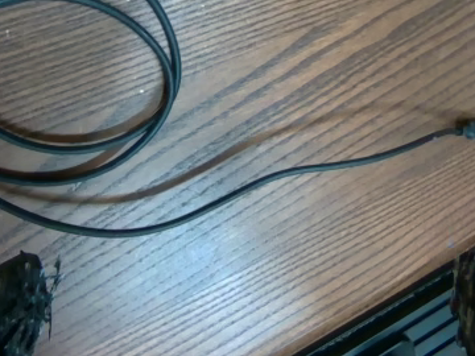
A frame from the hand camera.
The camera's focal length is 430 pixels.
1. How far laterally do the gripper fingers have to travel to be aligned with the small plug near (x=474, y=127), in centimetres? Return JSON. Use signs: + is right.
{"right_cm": 14.2}
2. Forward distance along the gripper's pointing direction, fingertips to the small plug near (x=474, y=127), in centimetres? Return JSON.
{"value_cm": 18.0}
